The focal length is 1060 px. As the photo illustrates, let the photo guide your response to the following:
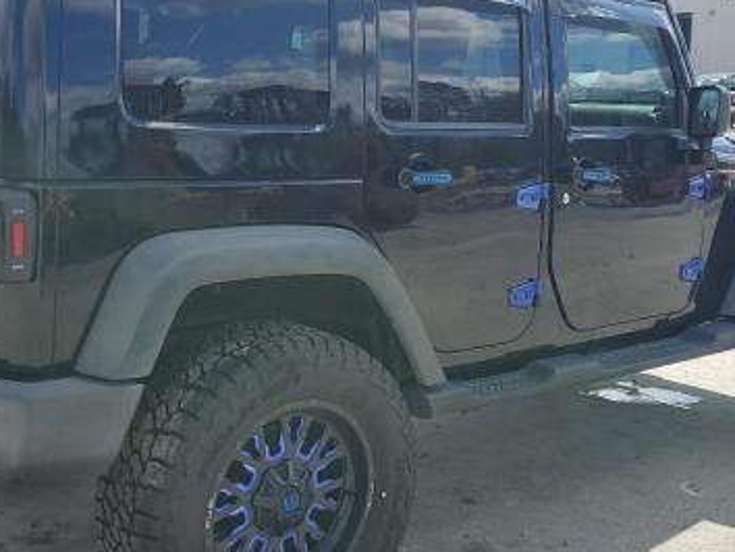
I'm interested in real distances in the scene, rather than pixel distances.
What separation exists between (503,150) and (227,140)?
3.55 ft

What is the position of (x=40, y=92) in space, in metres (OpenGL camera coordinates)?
(-0.78, 0.44, -2.48)

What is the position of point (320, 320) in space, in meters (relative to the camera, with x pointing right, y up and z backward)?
(-0.14, -0.14, -3.27)

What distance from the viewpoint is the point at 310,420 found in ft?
9.63

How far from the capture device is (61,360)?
2601 mm

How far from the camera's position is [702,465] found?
4530 mm

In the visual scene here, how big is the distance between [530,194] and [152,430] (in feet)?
5.22

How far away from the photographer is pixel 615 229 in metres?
3.97

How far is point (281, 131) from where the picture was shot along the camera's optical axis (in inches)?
115

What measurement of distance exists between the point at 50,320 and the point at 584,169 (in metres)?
2.04

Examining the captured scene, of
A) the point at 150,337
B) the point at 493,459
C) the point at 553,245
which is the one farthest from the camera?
the point at 493,459

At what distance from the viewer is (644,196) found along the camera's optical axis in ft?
13.4

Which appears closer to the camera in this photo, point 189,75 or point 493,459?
point 189,75

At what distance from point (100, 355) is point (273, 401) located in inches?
18.2

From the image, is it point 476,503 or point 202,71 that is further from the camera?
point 476,503

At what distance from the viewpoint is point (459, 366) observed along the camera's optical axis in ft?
11.9

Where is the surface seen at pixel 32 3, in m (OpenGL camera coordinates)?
(-0.80, 0.65, -2.48)

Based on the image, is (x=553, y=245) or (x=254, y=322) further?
(x=553, y=245)

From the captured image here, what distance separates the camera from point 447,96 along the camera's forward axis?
3.38 metres

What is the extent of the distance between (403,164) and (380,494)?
0.98 metres

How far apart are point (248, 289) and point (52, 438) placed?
2.43 feet

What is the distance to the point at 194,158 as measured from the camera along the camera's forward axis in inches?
107

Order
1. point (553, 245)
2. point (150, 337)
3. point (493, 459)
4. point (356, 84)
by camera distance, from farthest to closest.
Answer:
point (493, 459) > point (553, 245) > point (356, 84) > point (150, 337)
